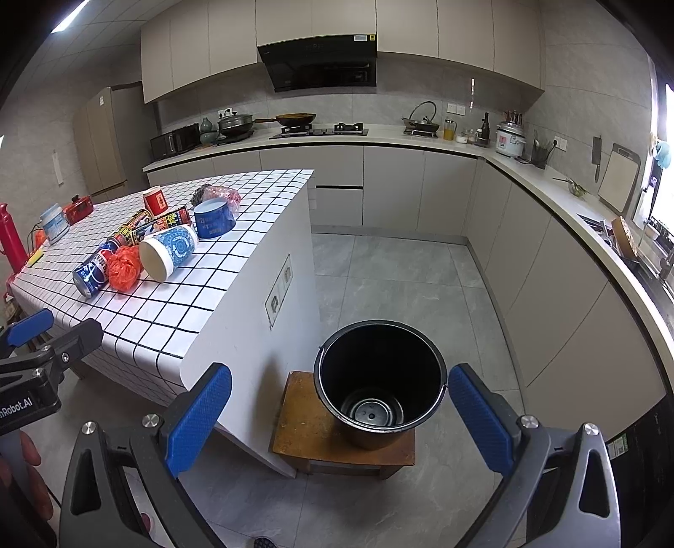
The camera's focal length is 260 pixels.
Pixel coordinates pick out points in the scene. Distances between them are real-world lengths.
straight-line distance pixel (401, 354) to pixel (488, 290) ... 1.29 meters
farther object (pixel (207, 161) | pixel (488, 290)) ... Pixel (207, 161)
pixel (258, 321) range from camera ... 0.50 meters
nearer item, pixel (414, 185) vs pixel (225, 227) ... Pixel (225, 227)
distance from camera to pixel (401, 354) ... 0.56 meters
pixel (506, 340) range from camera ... 1.24 meters
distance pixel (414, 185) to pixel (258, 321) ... 1.64 meters
